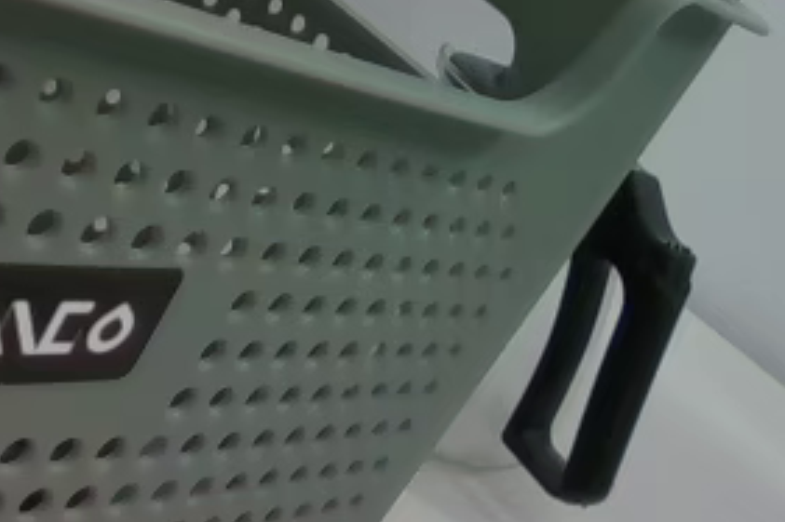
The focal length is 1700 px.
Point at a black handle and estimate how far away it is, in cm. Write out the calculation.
Location: (632, 241)
Edges: (547, 489), (661, 197)
Apparent size = sqrt((661 - 547)^2 + (489 - 197)^2) = 313 px
Real size ≈ 10.1 cm
Depth = focal length * real size / apparent size = 1700 * 10.1 / 313 = 54.9 cm
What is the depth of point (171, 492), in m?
0.308
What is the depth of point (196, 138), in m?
0.257
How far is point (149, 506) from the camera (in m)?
0.305
